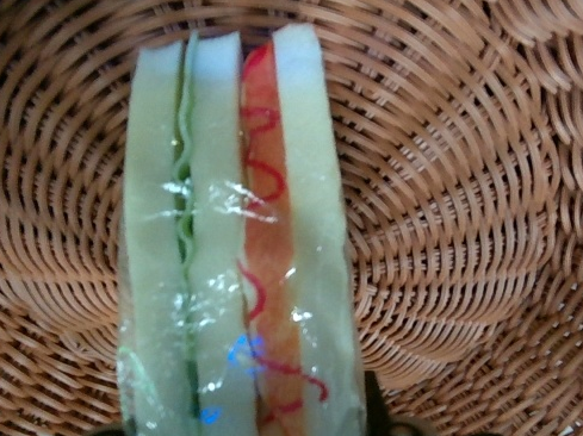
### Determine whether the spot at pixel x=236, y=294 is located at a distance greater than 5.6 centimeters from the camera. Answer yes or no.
Yes

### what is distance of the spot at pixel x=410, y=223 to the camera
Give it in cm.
16.2 centimeters

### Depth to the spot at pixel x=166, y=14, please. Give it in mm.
130 millimeters

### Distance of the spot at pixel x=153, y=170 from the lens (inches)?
4.2 inches

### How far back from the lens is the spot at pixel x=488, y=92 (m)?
0.137 meters

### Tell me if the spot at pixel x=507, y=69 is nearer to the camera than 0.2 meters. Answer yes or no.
Yes

